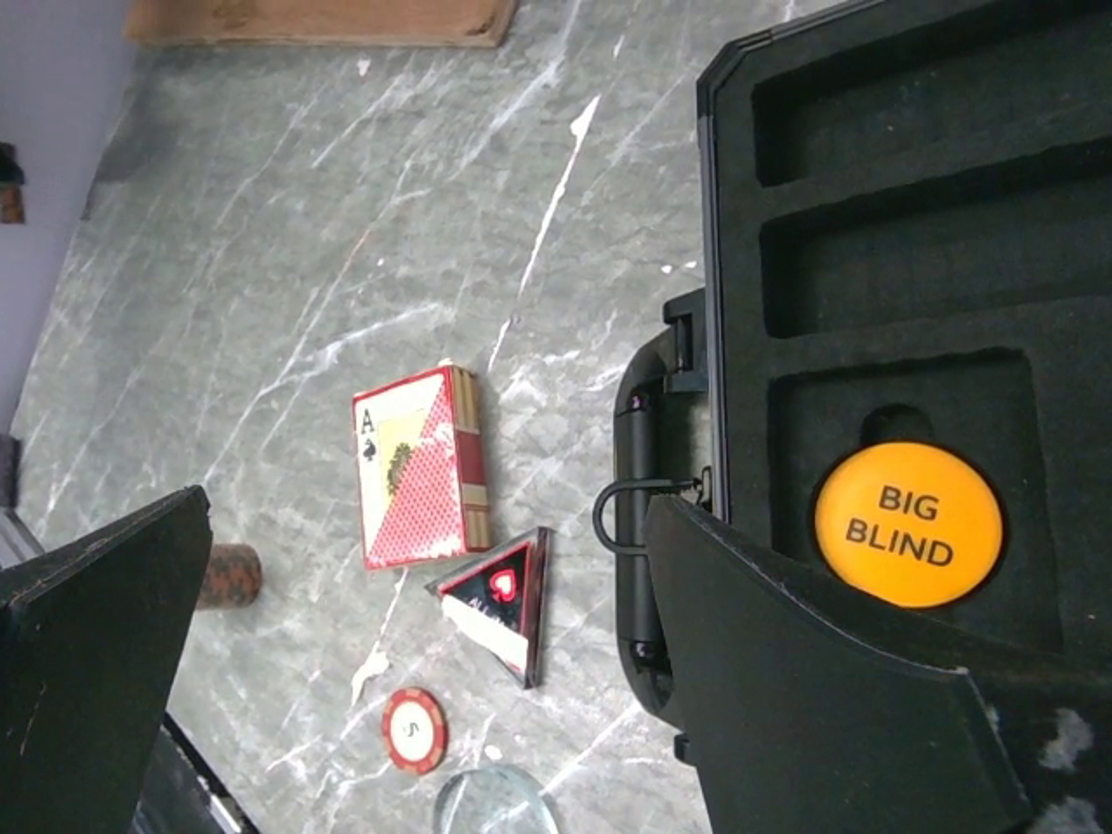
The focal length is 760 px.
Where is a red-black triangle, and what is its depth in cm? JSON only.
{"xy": [492, 582], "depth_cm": 34.6}
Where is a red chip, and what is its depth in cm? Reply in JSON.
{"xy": [416, 734], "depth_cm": 36.4}
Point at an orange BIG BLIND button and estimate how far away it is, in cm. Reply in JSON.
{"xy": [907, 516], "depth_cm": 22.3}
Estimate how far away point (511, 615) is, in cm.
33.7
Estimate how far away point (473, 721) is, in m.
0.348
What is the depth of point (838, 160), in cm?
25.6
